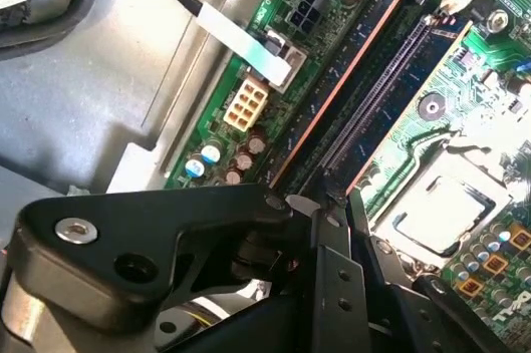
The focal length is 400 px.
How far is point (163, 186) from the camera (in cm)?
18.8
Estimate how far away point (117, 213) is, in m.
0.080
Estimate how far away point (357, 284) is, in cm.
9.4
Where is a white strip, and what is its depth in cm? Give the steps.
Location: (212, 19)
Edge pixels: (199, 12), (285, 77)
Apparent size = sqrt((285 - 199)^2 + (77 - 12)^2) = 108 px
True size ≈ 3.7 cm
Depth = focal length * true size / apparent size = 400 * 3.7 / 108 = 13.7 cm
